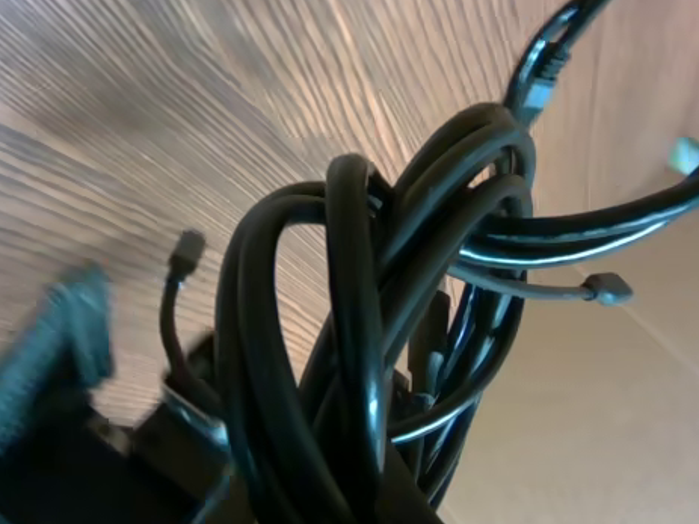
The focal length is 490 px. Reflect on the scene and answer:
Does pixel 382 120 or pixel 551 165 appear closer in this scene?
pixel 382 120

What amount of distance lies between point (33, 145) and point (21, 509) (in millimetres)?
171

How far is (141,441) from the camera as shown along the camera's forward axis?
0.203m

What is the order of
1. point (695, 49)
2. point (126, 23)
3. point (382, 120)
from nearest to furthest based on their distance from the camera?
point (126, 23), point (382, 120), point (695, 49)

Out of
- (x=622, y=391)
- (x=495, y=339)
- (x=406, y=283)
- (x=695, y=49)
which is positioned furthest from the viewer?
(x=622, y=391)

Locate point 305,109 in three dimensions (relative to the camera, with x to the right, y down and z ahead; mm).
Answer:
(-29, -100, 321)

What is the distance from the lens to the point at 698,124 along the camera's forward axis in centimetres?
68.4

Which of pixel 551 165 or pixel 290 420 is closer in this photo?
pixel 290 420

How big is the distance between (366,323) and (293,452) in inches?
0.78

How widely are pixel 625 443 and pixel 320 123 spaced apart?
0.610m

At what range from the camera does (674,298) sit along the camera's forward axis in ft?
2.321

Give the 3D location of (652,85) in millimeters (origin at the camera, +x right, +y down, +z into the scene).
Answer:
(345, -201, 571)

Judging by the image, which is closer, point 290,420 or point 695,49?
point 290,420

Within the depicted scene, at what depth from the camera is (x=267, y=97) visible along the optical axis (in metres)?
0.299

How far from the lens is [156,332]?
0.394 meters

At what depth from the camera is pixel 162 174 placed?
0.968ft

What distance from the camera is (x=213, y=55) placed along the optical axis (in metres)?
0.261

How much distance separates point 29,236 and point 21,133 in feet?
0.220

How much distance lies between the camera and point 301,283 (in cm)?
46.0

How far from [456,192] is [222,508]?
2.61 inches

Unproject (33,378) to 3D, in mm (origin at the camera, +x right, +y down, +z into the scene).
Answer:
(-113, 42, 170)

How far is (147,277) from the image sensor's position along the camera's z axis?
1.136ft

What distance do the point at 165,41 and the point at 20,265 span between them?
159mm
